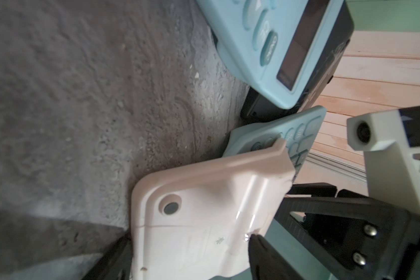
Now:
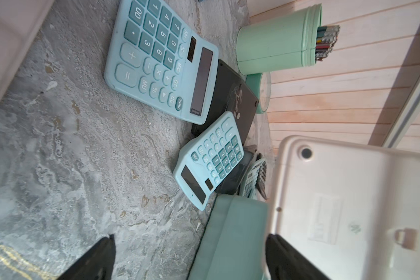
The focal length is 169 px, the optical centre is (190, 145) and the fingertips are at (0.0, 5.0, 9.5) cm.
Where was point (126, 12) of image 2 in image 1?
out of view
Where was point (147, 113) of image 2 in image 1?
[198, 46]
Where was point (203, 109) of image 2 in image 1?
[299, 79]
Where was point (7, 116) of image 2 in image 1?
out of view
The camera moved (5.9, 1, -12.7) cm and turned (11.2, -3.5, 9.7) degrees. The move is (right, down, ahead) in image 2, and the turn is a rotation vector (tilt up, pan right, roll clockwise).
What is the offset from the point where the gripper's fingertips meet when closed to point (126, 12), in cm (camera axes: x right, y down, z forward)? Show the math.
In image 1: out of view, so can't triangulate
Depth by eye ≈ 17.3 cm
Right of the camera ≈ -6.6 cm
Down from the camera ≈ -12.9 cm
From the fingertips = (right, down, depth) − fingertips = (-6.6, -12.9, 17.3) − (0.0, 5.0, 9.5) = (-6.6, -17.9, 7.8) cm
Would closing now pinch that exact spot? no
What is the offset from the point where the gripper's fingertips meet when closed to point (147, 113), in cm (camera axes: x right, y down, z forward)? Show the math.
In image 1: (198, 46)
Lens distortion: small
Corrected for the turn = (198, 46) rotated by (-11.2, 3.5, -9.7) degrees = (194, 85)
Disparity in x = 194 − 147 = 47 px
Pixels from centre = 194 − 190 = 4 px
Depth = (focal length × move right − pixels from centre × move ahead) / disparity = (169 × 5.9 − 4 × (-12.7)) / 47 = (997.1 − (-50.8)) / 47 = 1047.9 / 47 = 22.3 cm
Right of the camera ≈ -5.6 cm
Down from the camera ≈ -4.0 cm
From the fingertips = (right, down, depth) − fingertips = (-5.6, -4.0, 22.3) − (0.0, 5.0, 9.5) = (-5.6, -9.0, 12.8) cm
Would closing now pinch that exact spot? no
